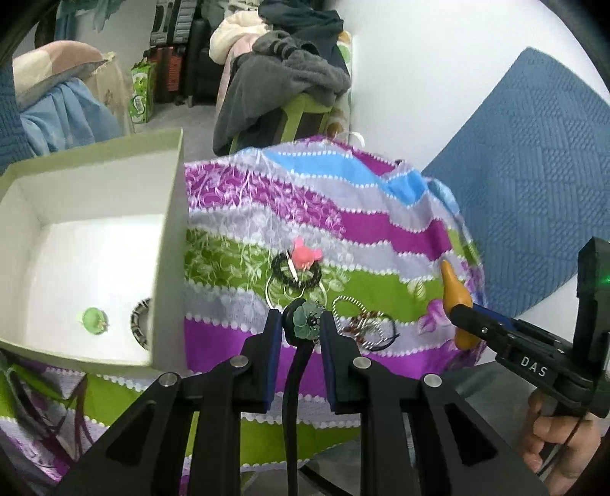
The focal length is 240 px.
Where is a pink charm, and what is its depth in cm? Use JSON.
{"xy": [299, 264], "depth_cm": 25.1}
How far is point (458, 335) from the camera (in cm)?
17.0
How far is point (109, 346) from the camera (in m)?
0.15
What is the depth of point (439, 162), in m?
0.40
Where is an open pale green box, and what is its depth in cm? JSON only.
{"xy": [167, 213], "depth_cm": 11.8}
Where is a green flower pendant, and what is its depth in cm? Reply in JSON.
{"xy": [308, 319], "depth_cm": 12.1}
